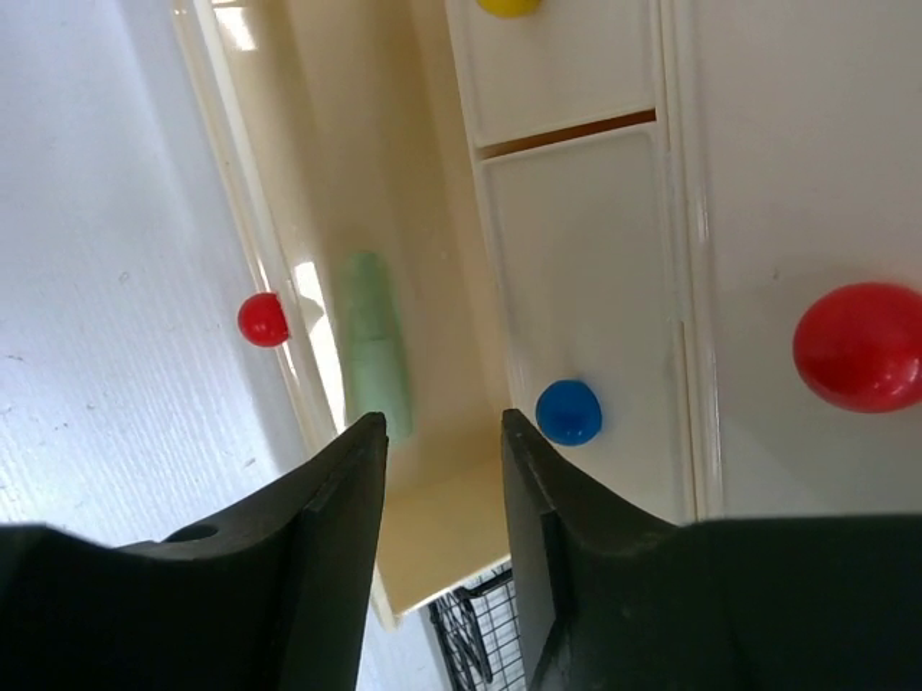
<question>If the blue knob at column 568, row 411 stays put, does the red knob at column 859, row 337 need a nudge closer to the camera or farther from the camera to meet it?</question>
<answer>farther</answer>
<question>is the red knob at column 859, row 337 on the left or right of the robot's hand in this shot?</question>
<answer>right</answer>
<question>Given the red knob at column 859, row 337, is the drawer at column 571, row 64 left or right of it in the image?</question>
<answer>left</answer>
